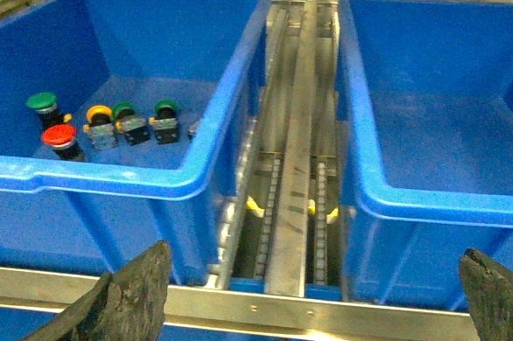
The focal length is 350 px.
On which side, left or right, of the fingers is the supply bin near x=106, y=181?
Left.
Compute the distance along the gripper's forward axis from the finger tips to the supply bin near x=106, y=181.
0.135 metres.
Please estimate how far the roller rail near x=298, y=181 lies ahead of the gripper tips along its pointing axis.
0.334 metres.
